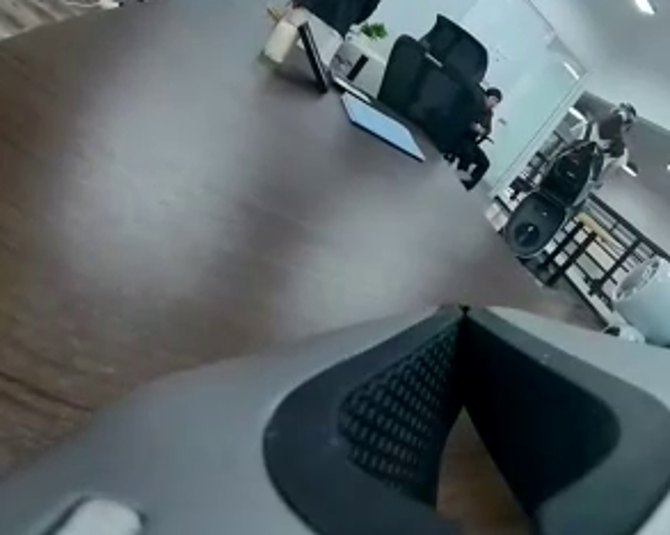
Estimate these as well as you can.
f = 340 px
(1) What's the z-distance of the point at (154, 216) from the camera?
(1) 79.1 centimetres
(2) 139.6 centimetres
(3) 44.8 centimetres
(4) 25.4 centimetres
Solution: (4)
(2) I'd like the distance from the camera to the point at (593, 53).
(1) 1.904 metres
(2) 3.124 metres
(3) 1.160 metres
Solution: (2)
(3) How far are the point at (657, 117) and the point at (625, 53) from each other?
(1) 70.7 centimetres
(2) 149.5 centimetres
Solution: (2)
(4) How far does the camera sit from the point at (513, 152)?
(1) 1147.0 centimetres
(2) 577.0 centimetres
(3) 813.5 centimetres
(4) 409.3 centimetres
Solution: (4)
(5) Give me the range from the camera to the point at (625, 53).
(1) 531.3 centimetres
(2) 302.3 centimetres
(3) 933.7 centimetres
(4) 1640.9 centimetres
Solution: (2)
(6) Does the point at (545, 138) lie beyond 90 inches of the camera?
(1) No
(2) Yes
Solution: (2)
